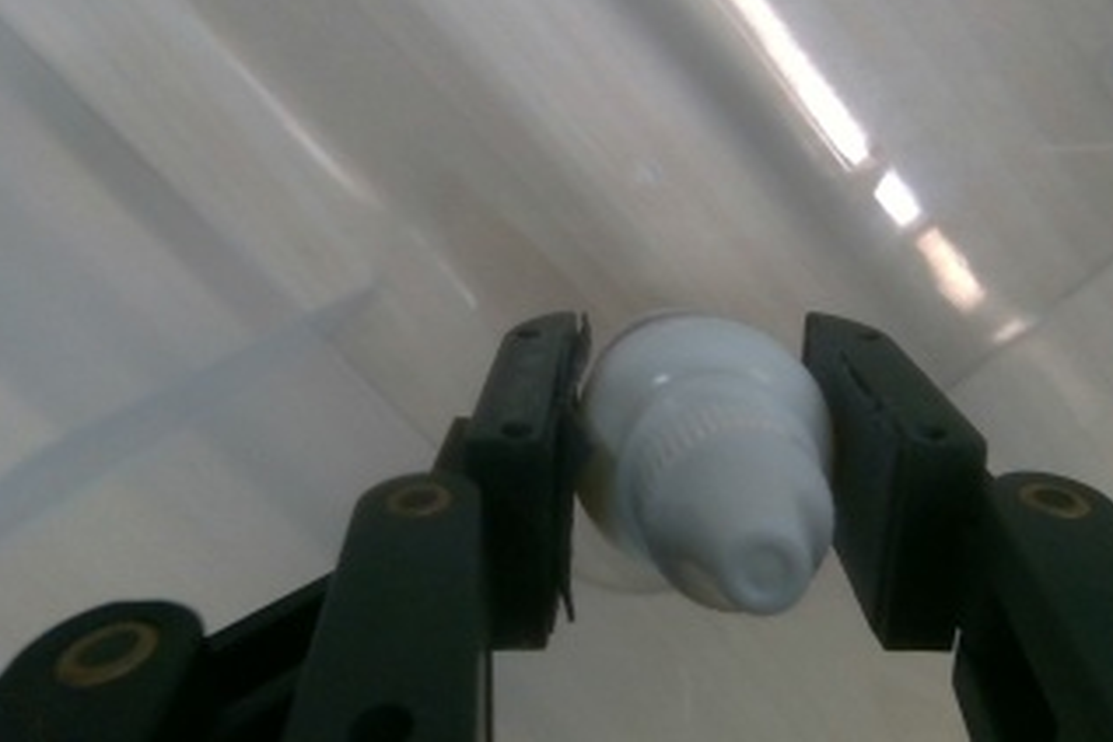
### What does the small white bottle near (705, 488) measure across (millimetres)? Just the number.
26

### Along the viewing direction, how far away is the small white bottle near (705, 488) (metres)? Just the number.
0.072

